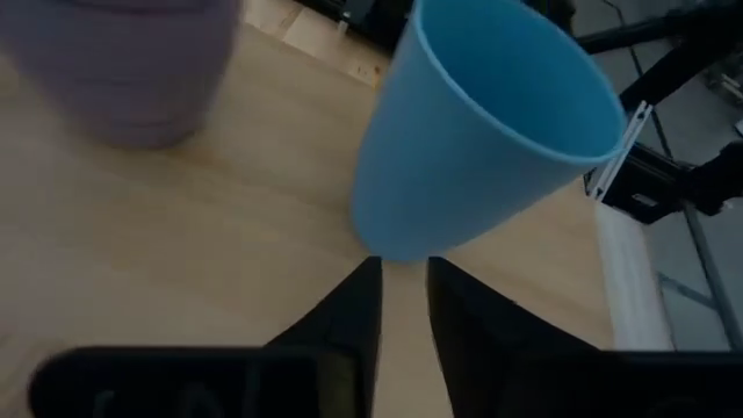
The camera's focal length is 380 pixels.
Q: in the end effector's frame, how should the end effector translate to align with the blue cup in cm? Right by 2.2 cm and up by 4.4 cm
